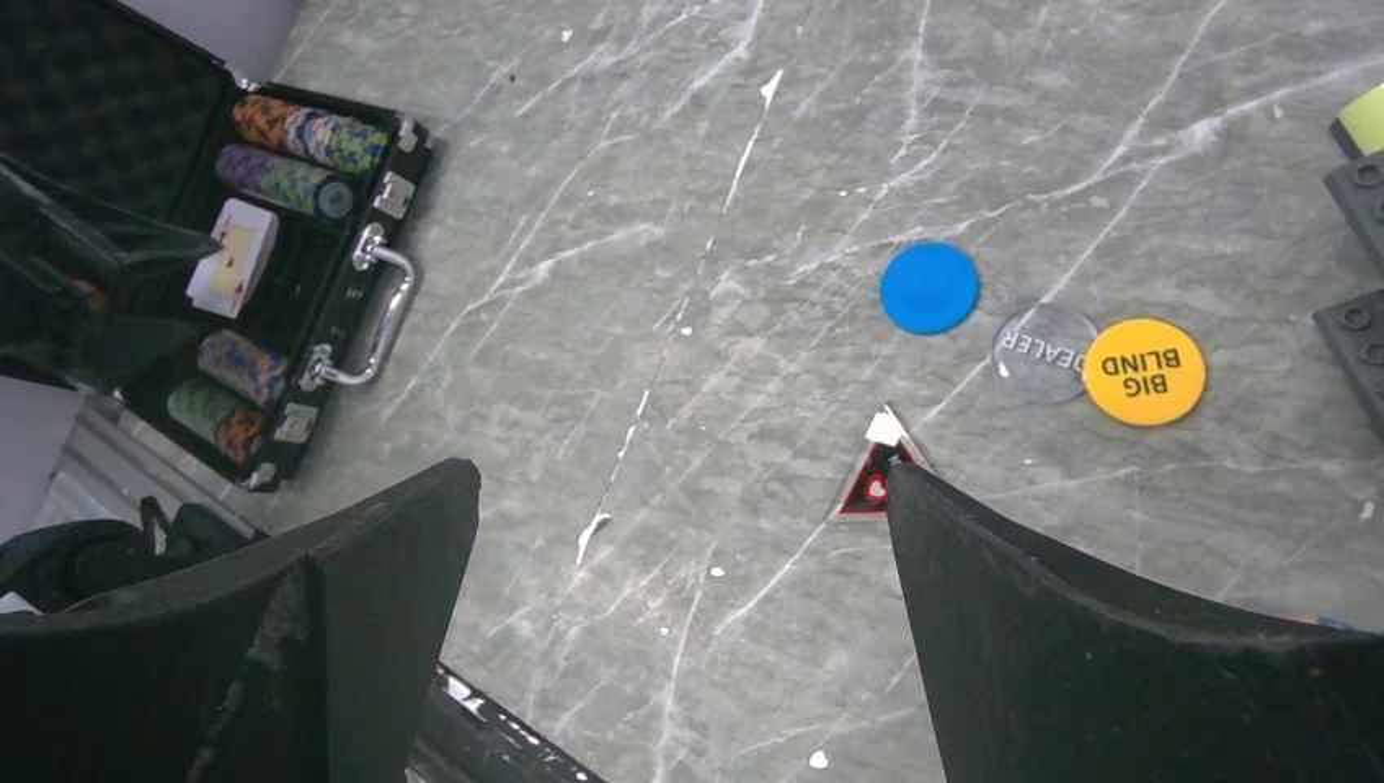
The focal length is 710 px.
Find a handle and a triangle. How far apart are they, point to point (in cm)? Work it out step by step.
Handle: at (323, 374), depth: about 50.7 cm
Triangle: at (862, 490), depth: about 37.0 cm
Gap in the image plane: about 36.2 cm
Depth gap = 50.7 - 37.0 = 13.7 cm
Total distance = sqrt(gap in the image plane^2 + depth gap^2) = sqrt(36.2^2 + 13.7^2) = 38.7 cm
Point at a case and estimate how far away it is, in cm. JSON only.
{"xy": [118, 97], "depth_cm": 55.5}
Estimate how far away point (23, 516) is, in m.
0.650
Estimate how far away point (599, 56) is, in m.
0.503
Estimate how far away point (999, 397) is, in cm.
35.5
